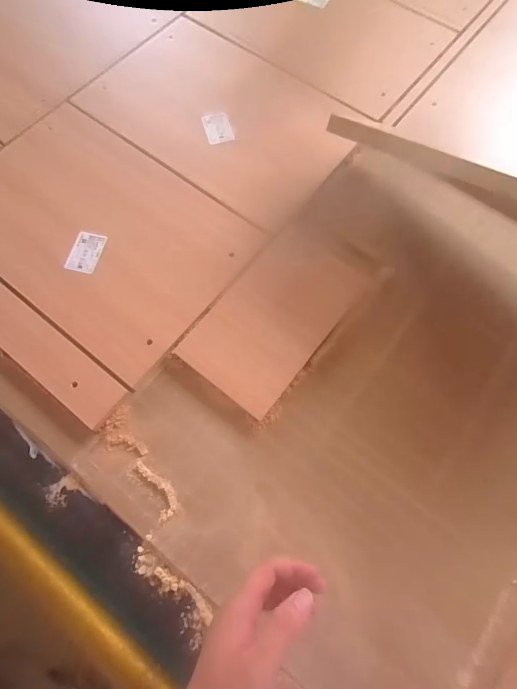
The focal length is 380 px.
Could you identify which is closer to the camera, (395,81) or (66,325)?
(66,325)

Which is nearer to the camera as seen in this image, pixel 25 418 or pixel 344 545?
pixel 344 545

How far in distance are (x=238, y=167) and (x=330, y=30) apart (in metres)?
0.349

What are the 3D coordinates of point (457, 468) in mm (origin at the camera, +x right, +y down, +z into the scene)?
(233, 145, 441)

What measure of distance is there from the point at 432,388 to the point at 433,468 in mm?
95

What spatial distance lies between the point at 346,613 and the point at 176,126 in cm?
68.6

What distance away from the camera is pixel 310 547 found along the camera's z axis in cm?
40.9

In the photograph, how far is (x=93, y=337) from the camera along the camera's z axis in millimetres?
468

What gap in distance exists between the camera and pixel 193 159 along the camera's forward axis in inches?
22.60

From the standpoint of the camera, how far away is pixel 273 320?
1.580 feet

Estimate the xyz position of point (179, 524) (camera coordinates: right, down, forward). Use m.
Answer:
(-0.087, 0.198, 0.415)

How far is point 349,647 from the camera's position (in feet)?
1.237

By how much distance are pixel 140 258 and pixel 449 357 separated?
1.392 feet

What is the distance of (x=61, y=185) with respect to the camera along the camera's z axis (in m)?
0.541

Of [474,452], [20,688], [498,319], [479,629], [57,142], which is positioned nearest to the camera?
[479,629]

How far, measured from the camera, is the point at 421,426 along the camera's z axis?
0.453m

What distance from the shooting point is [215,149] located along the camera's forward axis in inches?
22.95

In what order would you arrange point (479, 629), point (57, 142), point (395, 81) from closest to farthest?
point (479, 629) → point (57, 142) → point (395, 81)

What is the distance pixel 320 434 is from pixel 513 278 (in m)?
0.349

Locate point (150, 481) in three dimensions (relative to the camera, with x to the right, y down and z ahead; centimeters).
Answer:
(-12.3, 15.5, 42.6)

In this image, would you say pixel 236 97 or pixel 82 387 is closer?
pixel 82 387

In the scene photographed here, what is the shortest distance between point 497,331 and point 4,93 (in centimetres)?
82.6

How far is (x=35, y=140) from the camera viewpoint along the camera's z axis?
0.579m
